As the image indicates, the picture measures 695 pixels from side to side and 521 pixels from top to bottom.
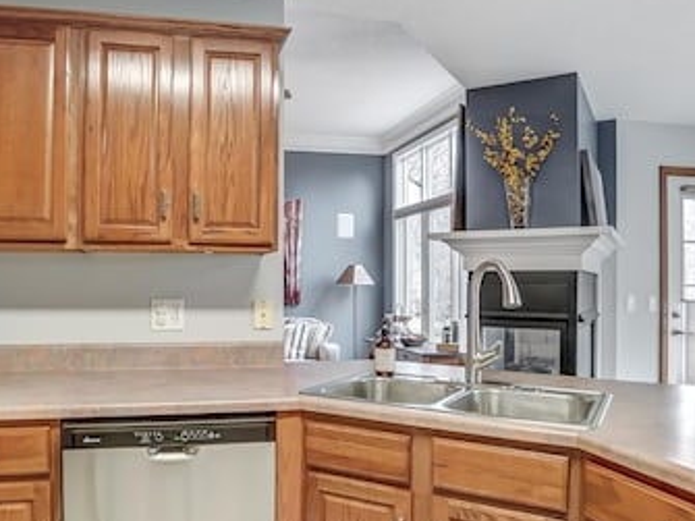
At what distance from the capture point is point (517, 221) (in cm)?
358

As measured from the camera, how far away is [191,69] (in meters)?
2.24

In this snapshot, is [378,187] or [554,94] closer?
[554,94]

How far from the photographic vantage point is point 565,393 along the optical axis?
2106 millimetres

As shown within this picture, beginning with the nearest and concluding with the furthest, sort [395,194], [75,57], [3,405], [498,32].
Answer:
[3,405], [75,57], [498,32], [395,194]

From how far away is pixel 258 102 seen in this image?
2.30 m

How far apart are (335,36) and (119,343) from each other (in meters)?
2.13

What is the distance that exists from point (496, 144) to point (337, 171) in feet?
10.00

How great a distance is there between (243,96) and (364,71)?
215cm

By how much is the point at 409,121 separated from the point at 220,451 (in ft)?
14.3

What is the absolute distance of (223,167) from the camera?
2.26m

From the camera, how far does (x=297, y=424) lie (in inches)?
75.2

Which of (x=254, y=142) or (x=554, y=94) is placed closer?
(x=254, y=142)

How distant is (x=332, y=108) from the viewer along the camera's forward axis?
5.30 metres

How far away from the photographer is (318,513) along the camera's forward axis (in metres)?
1.89

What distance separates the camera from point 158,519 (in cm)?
178

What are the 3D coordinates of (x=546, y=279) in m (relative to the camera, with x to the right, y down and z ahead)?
(1.07, 0.11, 3.55)

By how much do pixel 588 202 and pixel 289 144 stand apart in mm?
3385

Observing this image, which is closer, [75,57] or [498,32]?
[75,57]

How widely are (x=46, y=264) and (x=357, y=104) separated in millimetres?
3348

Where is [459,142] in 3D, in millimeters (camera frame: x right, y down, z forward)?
(686, -743, 4081)

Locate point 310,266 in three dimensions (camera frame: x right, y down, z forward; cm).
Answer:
(-41, 7, 648)

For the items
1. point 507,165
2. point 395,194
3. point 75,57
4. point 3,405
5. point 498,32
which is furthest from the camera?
point 395,194
